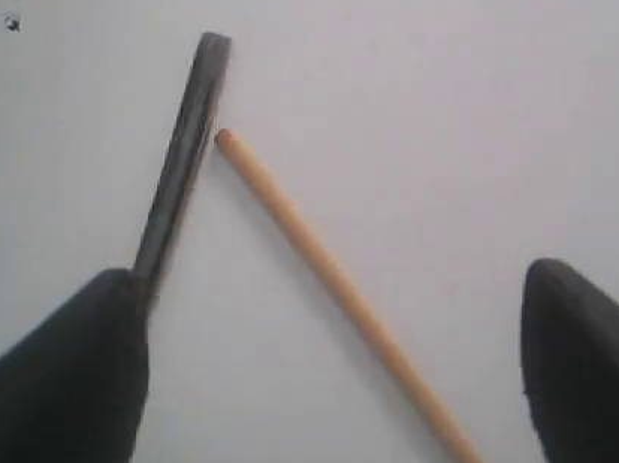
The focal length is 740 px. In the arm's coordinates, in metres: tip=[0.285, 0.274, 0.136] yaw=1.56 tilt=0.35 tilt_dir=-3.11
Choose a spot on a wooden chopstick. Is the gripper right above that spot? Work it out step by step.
Wooden chopstick: pixel (358, 306)
Where the gripper would land: (321, 258)
Offset right in the picture ≈ 0.013 m
Offset up in the picture ≈ -0.016 m
Picture right, in the arm's axes = (cos(yaw), sin(yaw)) = (cos(1.56), sin(1.56)) = (0.011, 1.000)
Picture up, in the arm's axes = (-sin(yaw), cos(yaw)) = (-1.000, 0.011)
Move = offset right · picture right + offset up · picture up = 0.013 · (0.011, 1.000) + (-0.016) · (-1.000, 0.011) = (0.016, 0.013) m
Goal = tip + move = (0.285, 0.274) + (0.016, 0.013) = (0.301, 0.287) m
Distance to move = √(0.016² + 0.013²) = 0.021 m
Lined up (within 0.02 m)? 0.021 ≥ 0.02, so no
